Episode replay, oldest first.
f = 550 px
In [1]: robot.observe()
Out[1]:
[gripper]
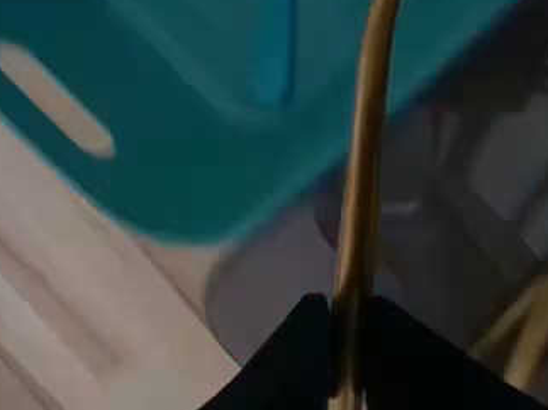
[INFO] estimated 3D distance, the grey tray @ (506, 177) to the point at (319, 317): 140 millimeters.
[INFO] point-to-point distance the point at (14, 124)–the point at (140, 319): 148 millimeters.
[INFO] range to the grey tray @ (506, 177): 203 millimeters.
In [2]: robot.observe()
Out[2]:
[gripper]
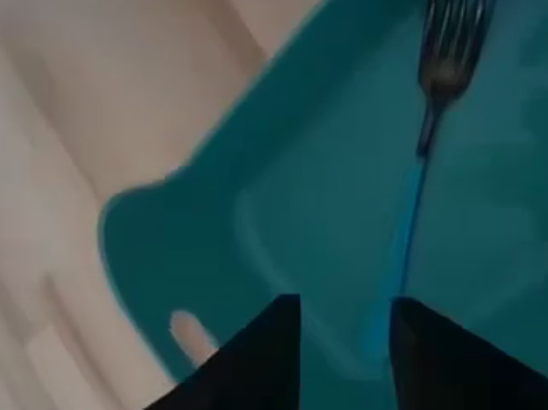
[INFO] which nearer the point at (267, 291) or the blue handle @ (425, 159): The blue handle @ (425, 159).
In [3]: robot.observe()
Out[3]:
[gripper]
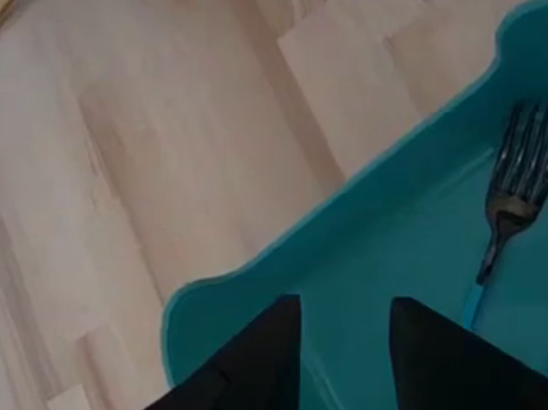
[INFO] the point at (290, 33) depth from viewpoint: 283 millimeters.
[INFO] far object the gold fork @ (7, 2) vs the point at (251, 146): The gold fork @ (7, 2).
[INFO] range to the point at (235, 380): 68 millimeters.
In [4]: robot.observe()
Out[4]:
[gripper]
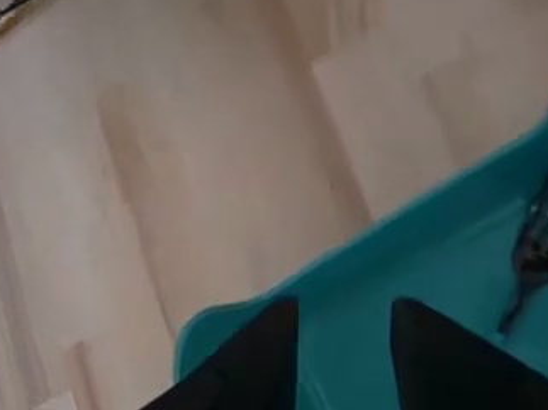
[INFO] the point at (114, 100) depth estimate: 350 millimeters.
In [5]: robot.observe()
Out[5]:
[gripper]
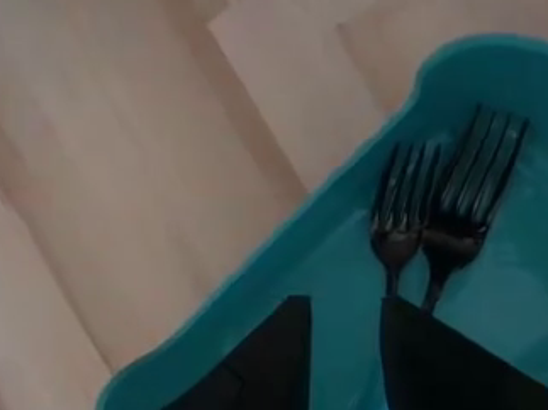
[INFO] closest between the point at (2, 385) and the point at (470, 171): The point at (470, 171).
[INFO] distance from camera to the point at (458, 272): 224 millimeters.
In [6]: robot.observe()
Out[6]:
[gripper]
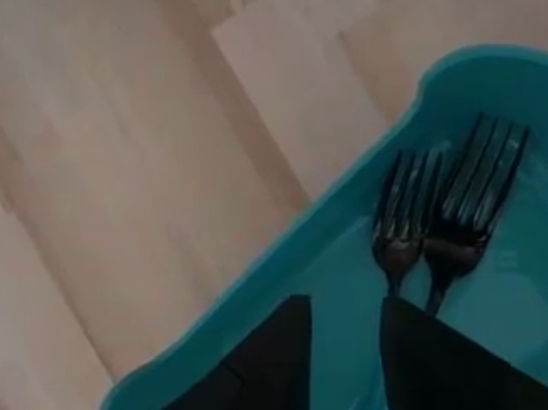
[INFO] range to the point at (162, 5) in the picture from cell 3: 328 millimeters.
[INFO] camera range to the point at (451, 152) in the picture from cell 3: 223 millimeters.
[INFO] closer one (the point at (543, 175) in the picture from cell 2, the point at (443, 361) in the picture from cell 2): The point at (443, 361) in the picture from cell 2.
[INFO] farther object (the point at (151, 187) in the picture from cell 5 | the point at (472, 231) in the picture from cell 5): The point at (151, 187) in the picture from cell 5.
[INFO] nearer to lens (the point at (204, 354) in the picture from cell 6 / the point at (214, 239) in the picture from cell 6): The point at (204, 354) in the picture from cell 6.
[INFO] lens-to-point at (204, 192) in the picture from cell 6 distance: 262 millimeters.
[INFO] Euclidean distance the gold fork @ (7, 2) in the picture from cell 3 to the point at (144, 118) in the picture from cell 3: 156 millimeters.
